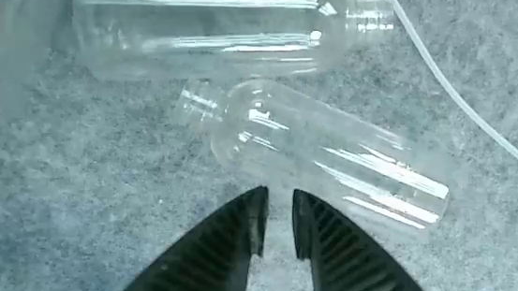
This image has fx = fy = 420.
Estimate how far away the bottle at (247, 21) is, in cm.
17.9
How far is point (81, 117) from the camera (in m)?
0.184
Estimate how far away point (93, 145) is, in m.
0.187
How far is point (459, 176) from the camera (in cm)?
20.6
